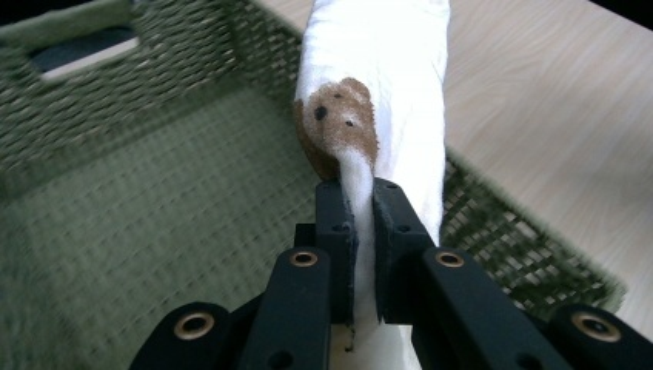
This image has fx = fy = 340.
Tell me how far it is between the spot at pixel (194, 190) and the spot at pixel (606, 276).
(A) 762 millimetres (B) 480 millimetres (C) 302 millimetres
(C) 302 millimetres

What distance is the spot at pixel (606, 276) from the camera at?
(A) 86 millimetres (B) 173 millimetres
(B) 173 millimetres

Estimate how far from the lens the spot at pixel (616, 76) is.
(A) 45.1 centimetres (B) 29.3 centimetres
(A) 45.1 centimetres

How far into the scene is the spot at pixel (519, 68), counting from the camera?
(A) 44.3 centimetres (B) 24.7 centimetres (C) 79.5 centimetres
(A) 44.3 centimetres

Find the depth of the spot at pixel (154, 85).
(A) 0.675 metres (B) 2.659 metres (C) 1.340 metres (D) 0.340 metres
(D) 0.340 metres

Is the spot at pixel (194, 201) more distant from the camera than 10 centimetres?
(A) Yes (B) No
(A) Yes

